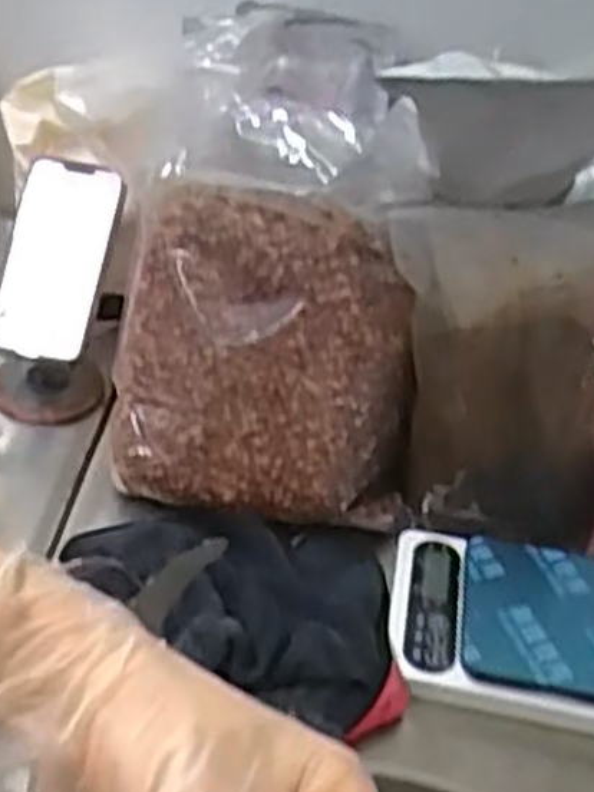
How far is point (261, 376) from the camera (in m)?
0.776
